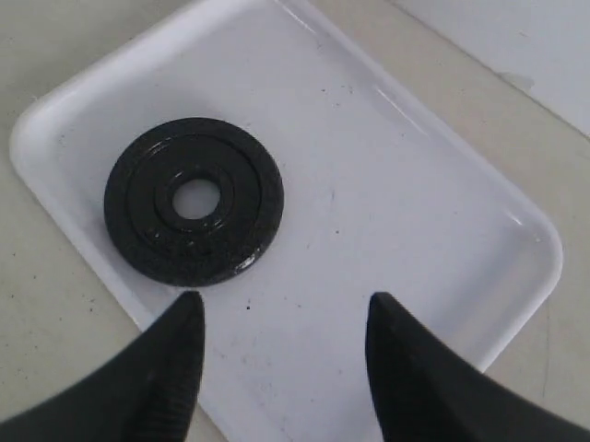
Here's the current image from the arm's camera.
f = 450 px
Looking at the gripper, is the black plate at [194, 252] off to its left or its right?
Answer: Going by the photo, left.
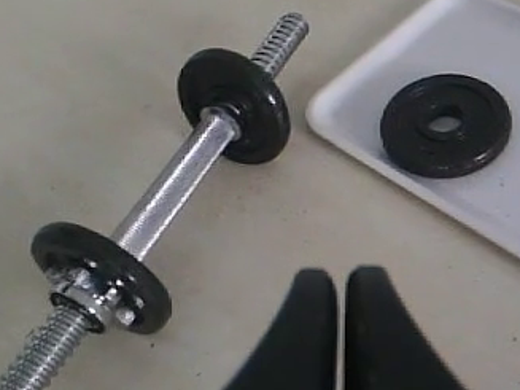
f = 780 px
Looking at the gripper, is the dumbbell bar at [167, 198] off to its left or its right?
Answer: Going by the photo, left.
